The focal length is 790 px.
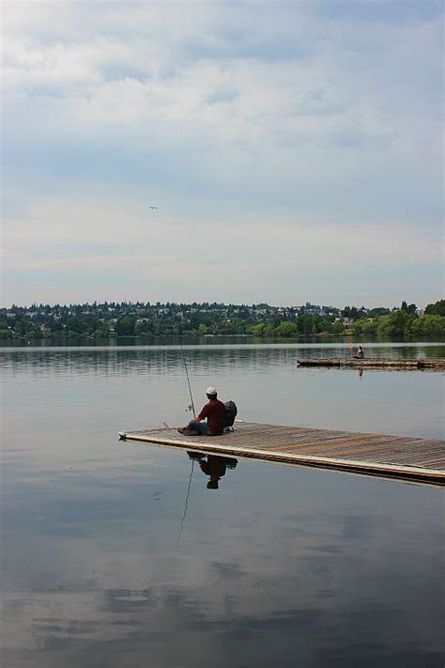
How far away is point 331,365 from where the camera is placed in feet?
245

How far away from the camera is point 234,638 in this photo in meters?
9.28

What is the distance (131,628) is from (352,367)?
211 ft

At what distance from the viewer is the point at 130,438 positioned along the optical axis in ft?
85.8

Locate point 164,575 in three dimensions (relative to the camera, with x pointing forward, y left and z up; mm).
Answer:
(11602, 852, -3562)

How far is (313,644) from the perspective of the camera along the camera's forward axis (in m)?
9.08

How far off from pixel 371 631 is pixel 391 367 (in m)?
61.7

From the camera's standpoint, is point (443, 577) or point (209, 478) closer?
point (443, 577)

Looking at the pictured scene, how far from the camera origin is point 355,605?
10164mm

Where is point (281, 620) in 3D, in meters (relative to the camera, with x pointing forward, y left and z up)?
(9.76, -0.73, -3.56)

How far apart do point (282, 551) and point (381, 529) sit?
2296 millimetres

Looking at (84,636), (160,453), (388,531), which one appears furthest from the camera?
(160,453)

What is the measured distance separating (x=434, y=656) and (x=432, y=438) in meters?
18.2

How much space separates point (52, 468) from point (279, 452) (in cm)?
622

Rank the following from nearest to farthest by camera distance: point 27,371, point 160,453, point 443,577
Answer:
1. point 443,577
2. point 160,453
3. point 27,371

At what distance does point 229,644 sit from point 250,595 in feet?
5.02

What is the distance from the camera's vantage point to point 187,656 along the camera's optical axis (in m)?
8.88

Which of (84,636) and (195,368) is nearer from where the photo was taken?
(84,636)

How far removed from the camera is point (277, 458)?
21.0m

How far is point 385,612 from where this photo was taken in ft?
32.6

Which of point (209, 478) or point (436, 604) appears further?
point (209, 478)

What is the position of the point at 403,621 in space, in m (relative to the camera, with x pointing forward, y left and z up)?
(9.64, -2.22, -3.52)

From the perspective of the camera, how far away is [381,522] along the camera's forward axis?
14414 millimetres
